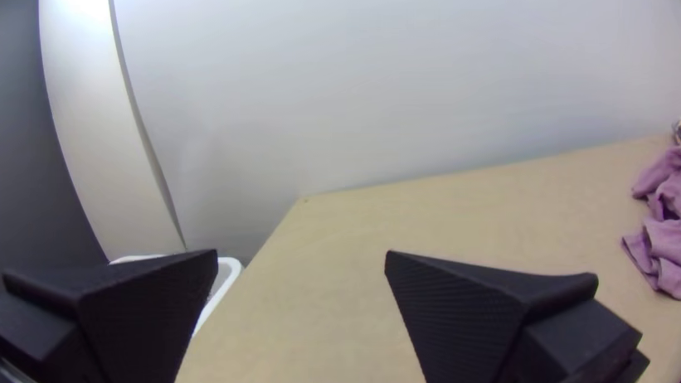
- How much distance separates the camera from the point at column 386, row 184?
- I'd estimate 56.8 cm.
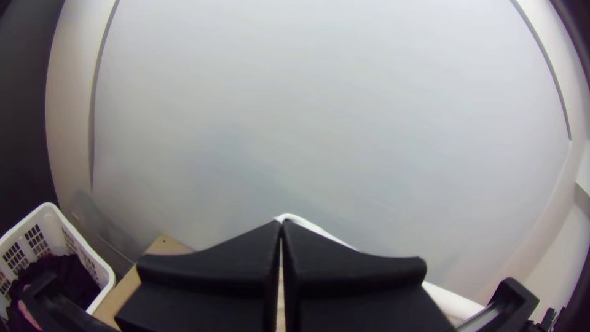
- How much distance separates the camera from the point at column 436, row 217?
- I'd estimate 43.0 cm.
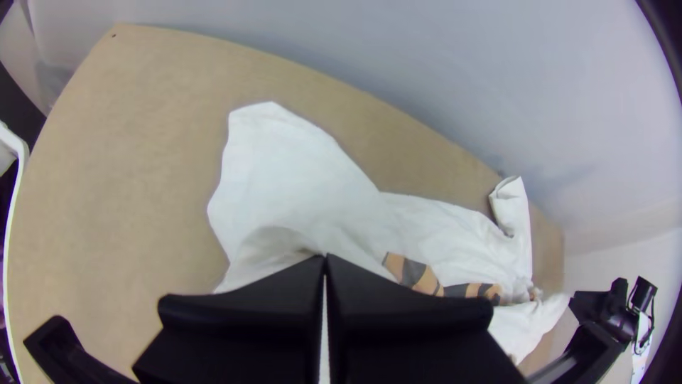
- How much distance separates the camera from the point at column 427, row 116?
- I'd estimate 33.2 cm.
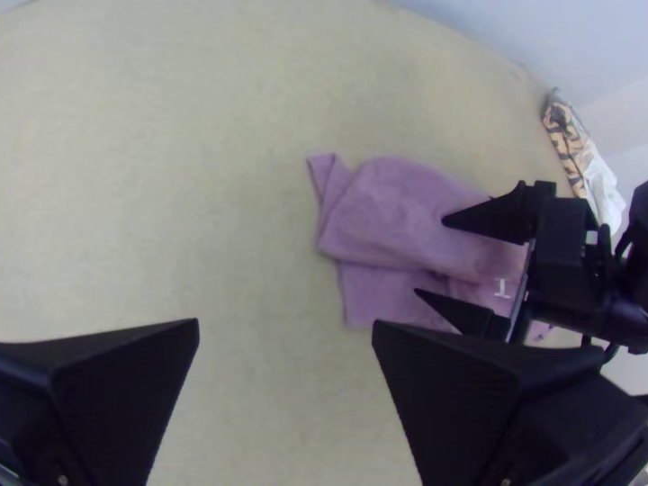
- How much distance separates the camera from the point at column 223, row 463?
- I'd estimate 21.8 cm.
